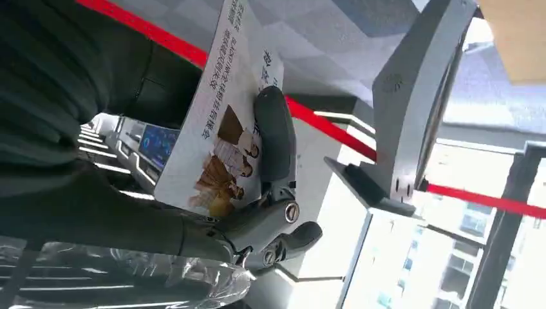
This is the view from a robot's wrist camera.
viewer distance to the spot at pixel (490, 262) (cm)	255.3
viewer distance to the spot at pixel (366, 171) (cm)	115.6
viewer distance to the spot at pixel (346, 283) (cm)	352.9
